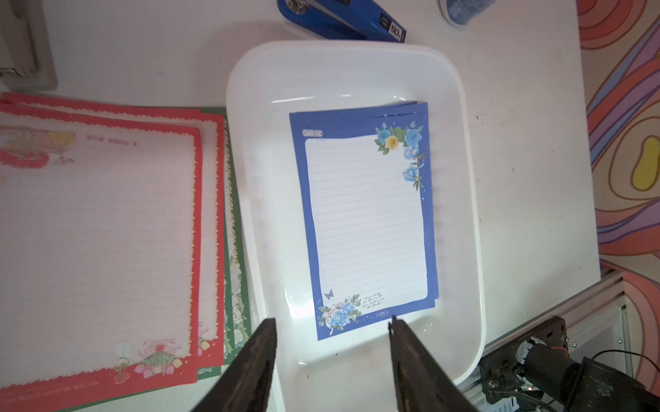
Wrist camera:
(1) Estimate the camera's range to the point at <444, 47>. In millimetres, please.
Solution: 332 millimetres.
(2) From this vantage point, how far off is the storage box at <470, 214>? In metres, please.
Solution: 0.290 metres.
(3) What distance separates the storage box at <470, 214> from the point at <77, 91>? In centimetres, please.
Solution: 43.1 centimetres.
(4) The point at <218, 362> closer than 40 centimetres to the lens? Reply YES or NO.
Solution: YES.
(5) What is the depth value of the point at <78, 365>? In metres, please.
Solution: 0.214 metres.
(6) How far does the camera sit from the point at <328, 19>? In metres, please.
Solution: 0.263 metres.
